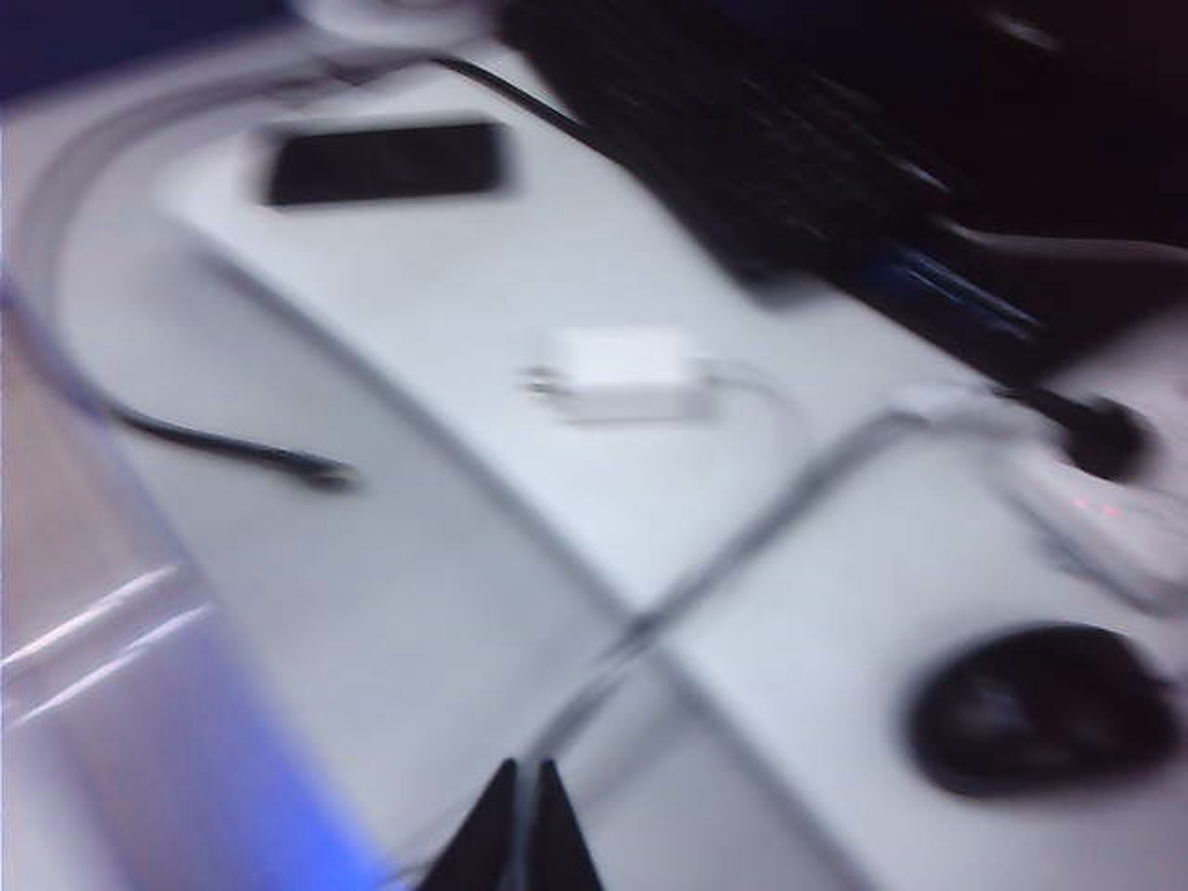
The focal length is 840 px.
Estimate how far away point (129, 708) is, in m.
0.383
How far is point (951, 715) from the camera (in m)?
0.309
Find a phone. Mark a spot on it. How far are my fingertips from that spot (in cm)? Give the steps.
Where the fingertips would meet: at (526, 771), depth: about 9.6 cm
Phone: at (379, 164), depth: about 57.2 cm
Forward = object depth - fingertip depth = 57.2 - 9.6 = 47.6 cm
Right of the fingertips: about -14.3 cm
Down from the fingertips: about -22.5 cm
Straight-line distance = sqrt(forward^2 + right^2 + down^2) = sqrt(47.6^2 + (-14.3)^2 + (-22.5)^2) = 54.6 cm
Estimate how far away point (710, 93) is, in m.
0.590
